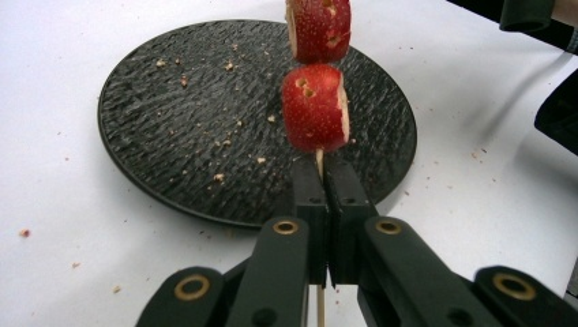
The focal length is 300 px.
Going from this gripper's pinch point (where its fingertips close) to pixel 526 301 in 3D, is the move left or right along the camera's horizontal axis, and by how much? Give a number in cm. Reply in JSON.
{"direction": "right", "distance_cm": 3.3}

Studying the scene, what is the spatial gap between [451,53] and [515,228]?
0.730 feet

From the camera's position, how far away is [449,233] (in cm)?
17.9

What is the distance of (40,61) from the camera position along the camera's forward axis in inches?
8.88

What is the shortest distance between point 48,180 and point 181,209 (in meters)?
0.089

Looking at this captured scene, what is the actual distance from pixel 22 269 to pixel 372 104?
0.741 ft

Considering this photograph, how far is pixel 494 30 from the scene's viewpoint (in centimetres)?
39.1

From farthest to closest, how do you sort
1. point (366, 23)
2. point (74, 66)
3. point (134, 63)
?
point (366, 23)
point (74, 66)
point (134, 63)

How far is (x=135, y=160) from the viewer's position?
155 millimetres

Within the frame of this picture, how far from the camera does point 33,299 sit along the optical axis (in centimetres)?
12.7

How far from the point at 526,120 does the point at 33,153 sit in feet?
1.253

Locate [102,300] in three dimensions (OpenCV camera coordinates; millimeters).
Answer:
(-83, 61, 130)

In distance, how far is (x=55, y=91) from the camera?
207 millimetres

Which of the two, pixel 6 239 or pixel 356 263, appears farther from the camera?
pixel 6 239

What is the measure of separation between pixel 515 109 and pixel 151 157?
1.033 ft

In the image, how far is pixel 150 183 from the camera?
146 mm

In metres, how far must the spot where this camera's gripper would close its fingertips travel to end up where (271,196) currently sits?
0.051

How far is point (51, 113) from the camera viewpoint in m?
0.194

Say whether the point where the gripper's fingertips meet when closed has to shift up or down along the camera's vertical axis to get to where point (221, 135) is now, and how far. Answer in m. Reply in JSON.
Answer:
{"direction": "up", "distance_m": 0.026}

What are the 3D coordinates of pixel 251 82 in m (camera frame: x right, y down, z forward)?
(-0.030, -0.064, 0.231)

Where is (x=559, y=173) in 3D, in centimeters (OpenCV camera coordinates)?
(20.9, 0.8, 22.7)

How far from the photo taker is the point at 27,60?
225 mm

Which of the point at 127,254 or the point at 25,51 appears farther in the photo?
the point at 25,51

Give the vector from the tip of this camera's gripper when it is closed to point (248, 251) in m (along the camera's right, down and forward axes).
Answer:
(-0.031, 0.038, 0.040)

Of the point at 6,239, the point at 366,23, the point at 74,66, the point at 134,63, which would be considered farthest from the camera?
the point at 366,23

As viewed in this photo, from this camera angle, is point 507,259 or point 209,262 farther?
point 507,259

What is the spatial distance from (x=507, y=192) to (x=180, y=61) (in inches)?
10.13
